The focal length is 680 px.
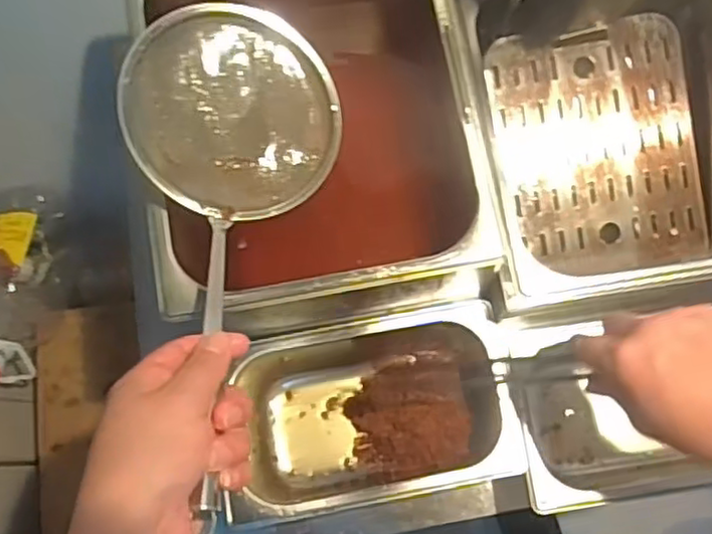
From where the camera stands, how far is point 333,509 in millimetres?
592

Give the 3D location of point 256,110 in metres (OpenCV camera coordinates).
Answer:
(-0.075, -0.124, 0.558)

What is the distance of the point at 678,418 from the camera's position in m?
0.402

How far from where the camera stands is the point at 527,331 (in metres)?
0.620

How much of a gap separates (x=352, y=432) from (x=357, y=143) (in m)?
0.298

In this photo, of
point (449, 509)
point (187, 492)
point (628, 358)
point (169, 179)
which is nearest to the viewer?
point (187, 492)

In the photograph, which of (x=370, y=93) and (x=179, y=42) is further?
(x=370, y=93)

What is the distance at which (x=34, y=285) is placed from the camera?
125.7 centimetres

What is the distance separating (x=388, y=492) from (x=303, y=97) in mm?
347

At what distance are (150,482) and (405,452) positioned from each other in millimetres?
359

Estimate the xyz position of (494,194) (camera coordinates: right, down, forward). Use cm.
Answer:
(11.2, -5.7, 53.4)

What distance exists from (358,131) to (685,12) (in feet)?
1.174

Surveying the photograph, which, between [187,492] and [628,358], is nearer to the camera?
[187,492]

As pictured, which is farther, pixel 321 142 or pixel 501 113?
pixel 501 113

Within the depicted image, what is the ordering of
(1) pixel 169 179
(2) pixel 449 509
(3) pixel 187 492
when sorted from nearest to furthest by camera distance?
(3) pixel 187 492
(1) pixel 169 179
(2) pixel 449 509

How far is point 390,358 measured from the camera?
0.722 meters

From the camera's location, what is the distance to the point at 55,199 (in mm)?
1286

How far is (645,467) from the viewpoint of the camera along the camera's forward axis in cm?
66.2

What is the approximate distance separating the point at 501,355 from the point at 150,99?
364 mm

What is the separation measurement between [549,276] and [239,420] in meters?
0.309

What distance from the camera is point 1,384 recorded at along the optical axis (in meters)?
1.163

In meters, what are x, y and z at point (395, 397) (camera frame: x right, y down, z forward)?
(0.042, 0.129, 0.662)

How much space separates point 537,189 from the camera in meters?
0.700
